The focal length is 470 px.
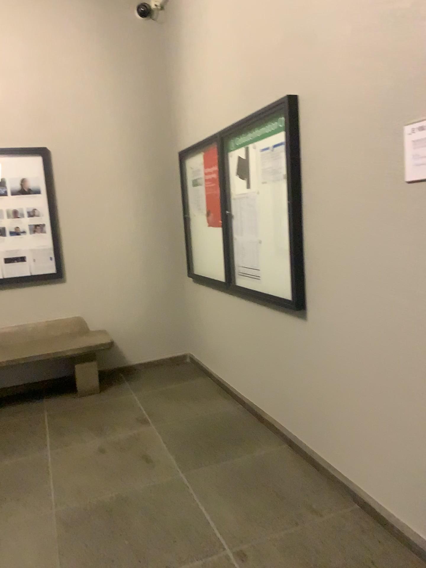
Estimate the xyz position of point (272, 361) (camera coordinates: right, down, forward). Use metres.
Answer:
(0.39, 0.54, 3.06)

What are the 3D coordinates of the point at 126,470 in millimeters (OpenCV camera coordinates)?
(-495, 1113, 2730)

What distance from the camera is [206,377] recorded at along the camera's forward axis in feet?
13.9

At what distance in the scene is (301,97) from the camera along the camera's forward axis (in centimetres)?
240

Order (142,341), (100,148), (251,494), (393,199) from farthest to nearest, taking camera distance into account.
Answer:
(142,341) → (100,148) → (251,494) → (393,199)

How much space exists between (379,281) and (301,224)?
24.7 inches

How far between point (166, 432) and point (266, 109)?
215 cm

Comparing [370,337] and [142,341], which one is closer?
[370,337]

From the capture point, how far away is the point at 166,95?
437 cm

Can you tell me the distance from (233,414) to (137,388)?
1047 mm

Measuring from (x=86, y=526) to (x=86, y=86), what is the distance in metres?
3.45

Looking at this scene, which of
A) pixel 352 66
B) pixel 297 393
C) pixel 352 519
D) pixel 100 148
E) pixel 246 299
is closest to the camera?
pixel 352 66

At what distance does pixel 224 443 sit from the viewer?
9.70 feet

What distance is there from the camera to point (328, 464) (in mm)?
2516

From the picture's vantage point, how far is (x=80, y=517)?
2330 millimetres

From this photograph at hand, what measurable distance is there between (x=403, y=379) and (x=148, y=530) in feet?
4.42

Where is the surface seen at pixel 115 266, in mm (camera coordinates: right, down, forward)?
(-896, -107, 4379)

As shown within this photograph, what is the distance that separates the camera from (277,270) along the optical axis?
2.88 m

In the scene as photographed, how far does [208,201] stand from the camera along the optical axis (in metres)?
3.69

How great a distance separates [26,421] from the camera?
353cm

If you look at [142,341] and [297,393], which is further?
[142,341]

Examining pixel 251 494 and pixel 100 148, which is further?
pixel 100 148

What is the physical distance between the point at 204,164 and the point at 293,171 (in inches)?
57.8
